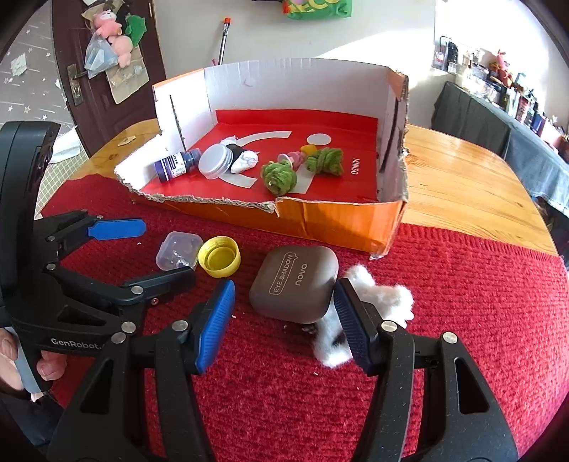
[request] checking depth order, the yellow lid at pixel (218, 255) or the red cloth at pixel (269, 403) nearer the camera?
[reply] That would be the red cloth.
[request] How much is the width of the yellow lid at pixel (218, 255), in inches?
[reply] 1.2 inches
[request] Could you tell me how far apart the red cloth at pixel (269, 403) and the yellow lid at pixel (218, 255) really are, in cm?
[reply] Somewhere around 11.0 centimetres.
